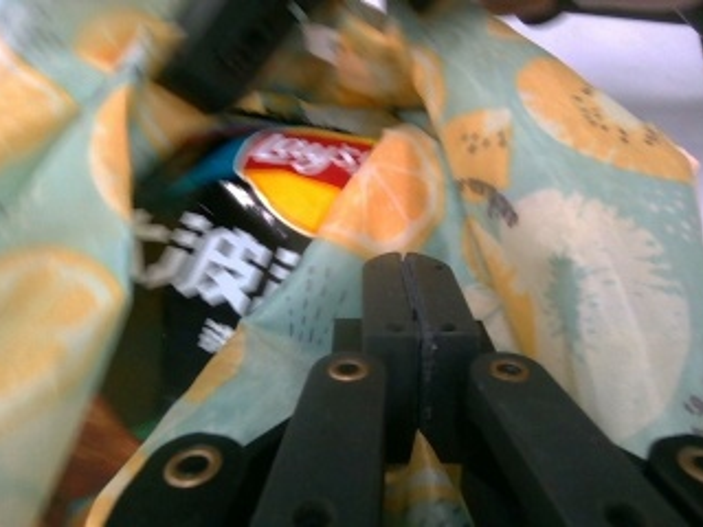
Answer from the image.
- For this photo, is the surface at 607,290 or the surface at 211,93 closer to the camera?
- the surface at 607,290
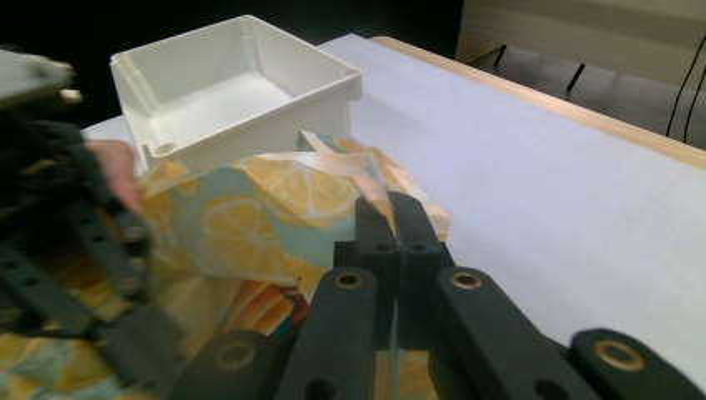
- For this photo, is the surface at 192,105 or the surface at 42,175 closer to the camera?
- the surface at 42,175
